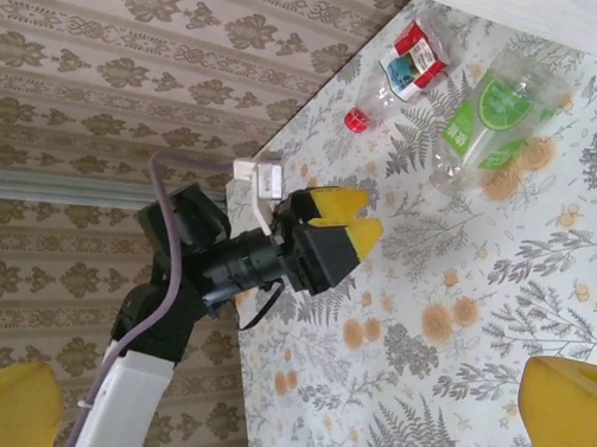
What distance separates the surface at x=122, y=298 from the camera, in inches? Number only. 35.6
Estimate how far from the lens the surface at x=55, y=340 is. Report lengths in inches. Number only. 32.1
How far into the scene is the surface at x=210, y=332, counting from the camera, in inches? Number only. 38.4
